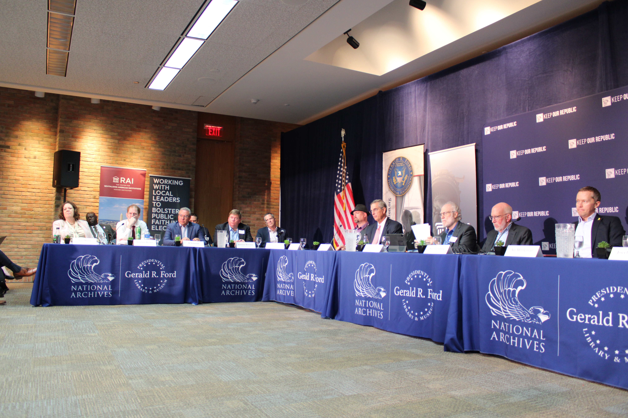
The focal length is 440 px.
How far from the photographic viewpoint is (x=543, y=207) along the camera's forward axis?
468 cm

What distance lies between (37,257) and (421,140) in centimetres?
721

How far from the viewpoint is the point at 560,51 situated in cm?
470

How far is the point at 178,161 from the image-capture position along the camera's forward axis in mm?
9172

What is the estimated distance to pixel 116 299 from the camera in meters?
4.96

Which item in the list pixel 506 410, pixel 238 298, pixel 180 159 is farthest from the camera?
pixel 180 159

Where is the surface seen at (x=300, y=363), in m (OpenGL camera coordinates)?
(-0.08, -0.94, -2.68)

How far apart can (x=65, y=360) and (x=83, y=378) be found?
431 millimetres

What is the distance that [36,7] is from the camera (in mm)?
4762

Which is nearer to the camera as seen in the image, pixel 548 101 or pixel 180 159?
pixel 548 101

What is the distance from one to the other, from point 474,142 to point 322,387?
423 centimetres

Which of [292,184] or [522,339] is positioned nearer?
[522,339]

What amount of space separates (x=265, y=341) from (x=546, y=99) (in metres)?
3.93

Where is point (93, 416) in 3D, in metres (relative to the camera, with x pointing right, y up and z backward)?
(-0.88, -0.83, -1.77)

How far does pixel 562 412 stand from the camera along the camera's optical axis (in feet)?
6.41

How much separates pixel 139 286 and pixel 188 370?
2928mm

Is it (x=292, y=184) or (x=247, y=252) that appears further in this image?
(x=292, y=184)

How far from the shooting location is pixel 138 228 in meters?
5.15

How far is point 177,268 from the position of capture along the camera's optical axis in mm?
5262

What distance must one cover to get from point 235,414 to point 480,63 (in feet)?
17.0

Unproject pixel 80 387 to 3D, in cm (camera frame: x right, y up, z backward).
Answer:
(-113, -86, -213)

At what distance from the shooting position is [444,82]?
601cm

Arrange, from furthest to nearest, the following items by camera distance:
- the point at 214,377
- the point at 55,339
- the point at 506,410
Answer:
the point at 55,339
the point at 214,377
the point at 506,410
